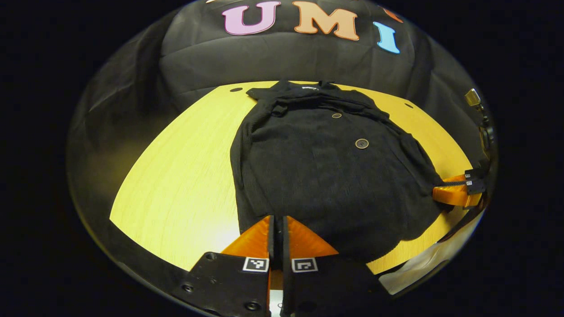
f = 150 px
Where along the depth axis is the black buttoned garment at 325,176, counting from the camera? Measure in inches. No need to be exact. Answer: approx. 6 inches
pixel 275,163 or pixel 197,83 nearer to camera Answer: pixel 275,163
I want to know how far pixel 369,171 is from the camera. Measure in inches. No need to be exact. Answer: approx. 6 inches
